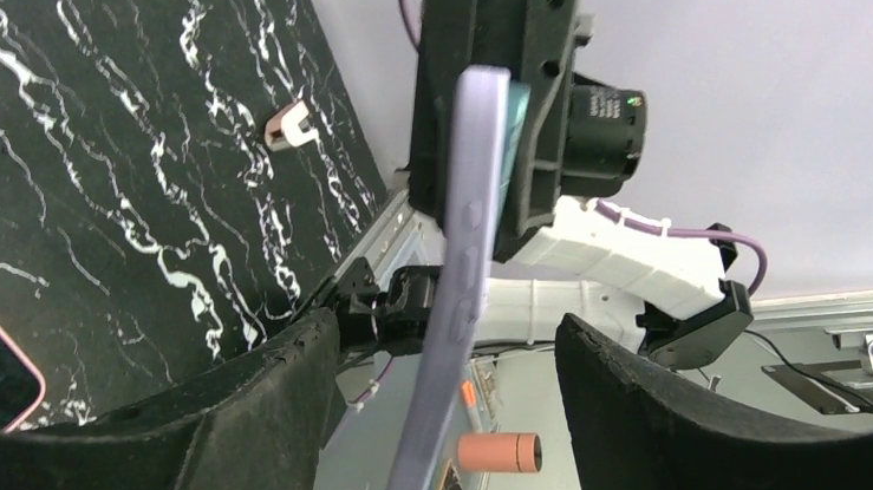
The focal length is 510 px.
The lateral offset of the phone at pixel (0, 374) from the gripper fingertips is 244 mm to the left.
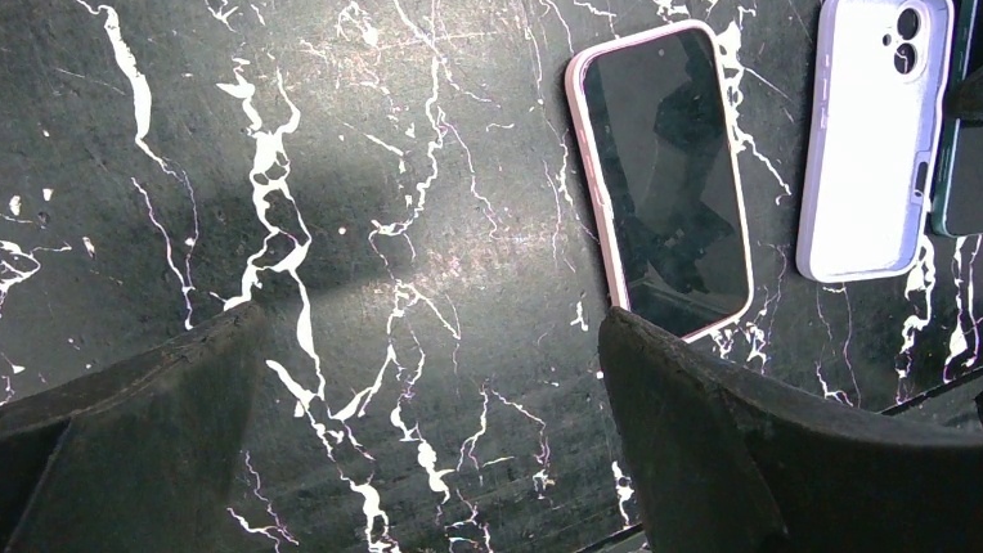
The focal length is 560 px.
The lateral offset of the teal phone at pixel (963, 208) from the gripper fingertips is 309 mm to the right.
